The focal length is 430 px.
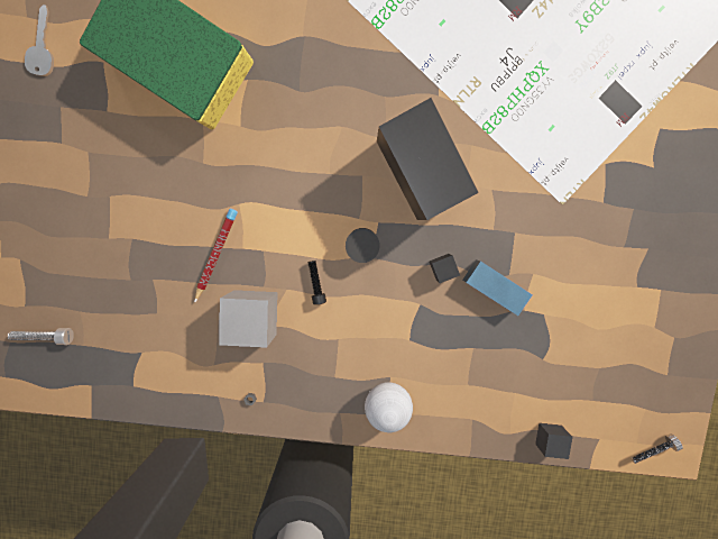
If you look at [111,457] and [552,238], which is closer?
[552,238]

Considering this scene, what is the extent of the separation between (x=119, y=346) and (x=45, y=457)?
38.31 inches

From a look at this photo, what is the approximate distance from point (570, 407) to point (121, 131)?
47.0cm

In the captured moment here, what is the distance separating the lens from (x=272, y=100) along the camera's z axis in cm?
36.7

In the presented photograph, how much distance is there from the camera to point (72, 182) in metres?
0.377

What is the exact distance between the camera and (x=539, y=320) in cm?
38.7

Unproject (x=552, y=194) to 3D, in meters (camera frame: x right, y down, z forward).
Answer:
(0.168, -0.065, 0.374)

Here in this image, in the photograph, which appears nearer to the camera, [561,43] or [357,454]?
[561,43]

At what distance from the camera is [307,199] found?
1.236 ft

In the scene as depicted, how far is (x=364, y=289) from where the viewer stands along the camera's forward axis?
386mm

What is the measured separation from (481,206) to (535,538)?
1.080 metres

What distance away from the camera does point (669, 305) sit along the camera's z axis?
1.262 ft

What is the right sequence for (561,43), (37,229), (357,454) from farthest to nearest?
(357,454) → (37,229) → (561,43)

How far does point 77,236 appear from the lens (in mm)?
383

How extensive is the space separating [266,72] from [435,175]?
0.175 metres

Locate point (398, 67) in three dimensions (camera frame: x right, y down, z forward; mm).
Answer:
(34, -170, 363)

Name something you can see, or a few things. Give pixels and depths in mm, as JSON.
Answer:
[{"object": "ball", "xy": [388, 407], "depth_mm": 357}, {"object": "bolt", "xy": [316, 285], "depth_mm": 376}, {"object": "cylinder", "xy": [362, 245], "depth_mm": 361}, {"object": "block", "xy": [425, 161], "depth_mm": 311}, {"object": "pencil", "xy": [215, 252], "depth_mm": 376}]

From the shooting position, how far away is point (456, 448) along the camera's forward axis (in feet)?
1.322
